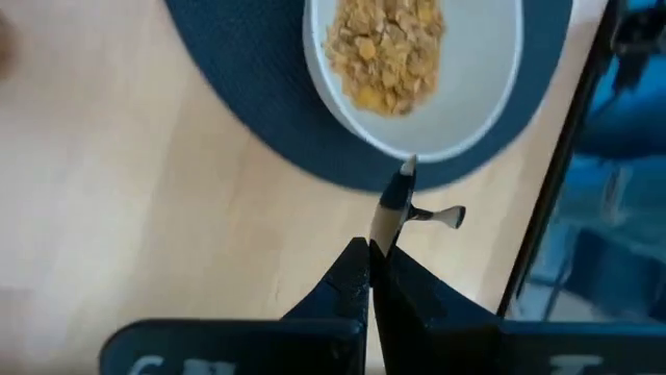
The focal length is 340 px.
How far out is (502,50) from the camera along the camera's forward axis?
23.7cm

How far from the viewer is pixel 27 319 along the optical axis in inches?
8.01

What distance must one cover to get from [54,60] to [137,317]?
0.167m

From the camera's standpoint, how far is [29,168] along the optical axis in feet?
0.625

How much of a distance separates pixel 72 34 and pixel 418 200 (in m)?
0.278

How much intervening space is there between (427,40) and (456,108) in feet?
0.196

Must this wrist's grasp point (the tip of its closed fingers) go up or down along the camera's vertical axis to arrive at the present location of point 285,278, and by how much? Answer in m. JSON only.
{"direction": "down", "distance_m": 0.052}

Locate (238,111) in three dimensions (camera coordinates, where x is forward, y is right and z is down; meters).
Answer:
(0.231, -0.067, -0.054)

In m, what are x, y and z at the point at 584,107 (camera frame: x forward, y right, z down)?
(0.385, 0.287, -0.096)

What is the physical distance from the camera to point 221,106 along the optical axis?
228mm

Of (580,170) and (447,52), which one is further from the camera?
(580,170)

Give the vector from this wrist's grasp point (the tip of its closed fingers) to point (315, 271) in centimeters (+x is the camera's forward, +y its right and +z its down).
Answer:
(17.3, -2.7, 4.8)

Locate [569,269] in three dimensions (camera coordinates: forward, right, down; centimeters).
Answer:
(43.2, 30.2, 10.1)

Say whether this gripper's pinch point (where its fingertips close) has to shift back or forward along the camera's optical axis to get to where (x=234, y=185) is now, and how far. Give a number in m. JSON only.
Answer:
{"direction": "forward", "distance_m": 0.132}

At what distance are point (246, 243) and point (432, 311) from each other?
0.210 meters

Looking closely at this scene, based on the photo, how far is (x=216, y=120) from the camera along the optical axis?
0.228 m

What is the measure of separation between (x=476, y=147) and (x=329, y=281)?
30.1 cm

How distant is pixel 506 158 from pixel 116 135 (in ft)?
1.158

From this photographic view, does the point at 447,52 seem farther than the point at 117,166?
Yes

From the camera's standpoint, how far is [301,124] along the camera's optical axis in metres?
0.252

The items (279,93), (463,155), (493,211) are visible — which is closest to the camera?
(279,93)

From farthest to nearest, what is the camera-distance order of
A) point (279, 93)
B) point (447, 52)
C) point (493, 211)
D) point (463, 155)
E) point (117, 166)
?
point (493, 211) > point (463, 155) > point (447, 52) > point (279, 93) > point (117, 166)

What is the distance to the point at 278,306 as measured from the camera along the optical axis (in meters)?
0.274

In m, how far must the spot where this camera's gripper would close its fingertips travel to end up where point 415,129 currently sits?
0.159

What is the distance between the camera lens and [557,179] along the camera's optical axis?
39.3 cm

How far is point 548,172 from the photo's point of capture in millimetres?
394

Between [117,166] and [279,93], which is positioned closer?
[117,166]
